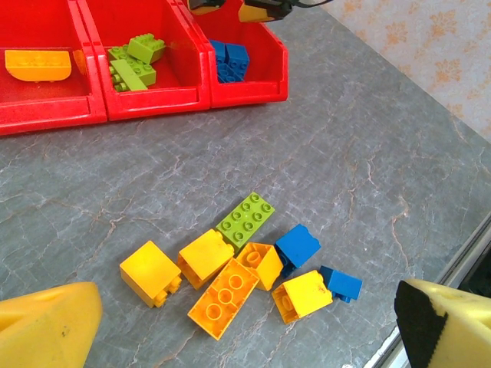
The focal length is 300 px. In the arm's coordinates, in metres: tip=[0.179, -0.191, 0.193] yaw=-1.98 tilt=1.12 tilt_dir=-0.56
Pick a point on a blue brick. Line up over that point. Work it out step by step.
Blue brick: pixel (345, 287)
Where the gripper would land: (178, 363)
Offset right in the image: about 0.145 m
Offset up in the image: about 0.064 m
Image right, in the arm's axes = (cos(yaw), sin(yaw)) = (cos(-1.98), sin(-1.98)) = (-0.398, -0.917)
Image up, in the arm's axes = (-sin(yaw), cos(yaw)) = (0.917, -0.398)
Move = offset right * image right + offset up * image up = 0.145 * (-0.398, -0.917) + 0.064 * (0.917, -0.398) = (0.001, -0.158) m
Target = tip + move = (0.179, -0.191) + (0.001, -0.158) = (0.180, -0.349) m
Length of the move = sqrt(0.001^2 + (-0.158)^2) = 0.158 m
Lined up before moving (within 0.02 m)? 0.158 >= 0.02, so no
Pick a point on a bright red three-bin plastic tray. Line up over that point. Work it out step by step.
Bright red three-bin plastic tray: pixel (84, 28)
Where the gripper would land: (178, 363)
Offset right in the image: about -0.148 m
Offset up in the image: about 0.299 m
Image right, in the arm's axes = (cos(yaw), sin(yaw)) = (cos(-1.98), sin(-1.98)) = (-0.398, -0.917)
Image up, in the arm's axes = (-sin(yaw), cos(yaw)) = (0.917, -0.398)
Move = offset right * image right + offset up * image up = -0.148 * (-0.398, -0.917) + 0.299 * (0.917, -0.398) = (0.333, 0.017) m
Target = tip + move = (0.179, -0.191) + (0.333, 0.017) = (0.512, -0.174) m
Length of the move = sqrt(0.333^2 + 0.017^2) = 0.333 m
Lined up before moving (within 0.02 m)? 0.333 >= 0.02, so no
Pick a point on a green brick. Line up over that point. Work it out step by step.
Green brick: pixel (251, 214)
Where the gripper would land: (178, 363)
Offset right in the image: about 0.056 m
Offset up in the image: about 0.134 m
Image right, in the arm's axes = (cos(yaw), sin(yaw)) = (cos(-1.98), sin(-1.98)) = (-0.398, -0.917)
Image up, in the arm's axes = (-sin(yaw), cos(yaw)) = (0.917, -0.398)
Move = offset right * image right + offset up * image up = 0.056 * (-0.398, -0.917) + 0.134 * (0.917, -0.398) = (0.101, -0.105) m
Target = tip + move = (0.179, -0.191) + (0.101, -0.105) = (0.280, -0.296) m
Length of the move = sqrt(0.101^2 + (-0.105)^2) = 0.146 m
Lined up before moving (within 0.02 m)? 0.146 >= 0.02, so no
